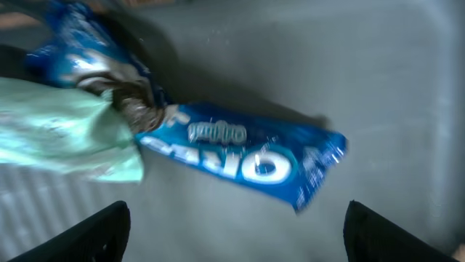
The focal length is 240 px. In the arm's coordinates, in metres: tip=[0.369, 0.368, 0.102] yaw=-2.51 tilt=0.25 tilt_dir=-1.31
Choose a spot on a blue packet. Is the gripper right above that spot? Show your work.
Blue packet: at (273, 155)
Spot straight below the gripper: (224, 169)
Offset right in the picture ≈ 0.030 m
Offset up in the picture ≈ 0.009 m
Picture right, in the arm's axes = (cos(yaw), sin(yaw)) = (cos(-2.51), sin(-2.51)) = (-0.807, -0.590)
Picture up, in the arm's axes = (-sin(yaw), cos(yaw)) = (0.590, -0.807)
Move = offset right × picture right + offset up × picture up = 0.030 × (-0.807, -0.590) + 0.009 × (0.590, -0.807) = (-0.019, -0.025) m
Target = tip + move = (0.369, 0.368) + (-0.019, -0.025) = (0.350, 0.343) m
Distance to move = √((-0.019)² + (-0.025)²) = 0.031 m
Lined up (within 0.02 m)? 0.031 ≥ 0.02, so no
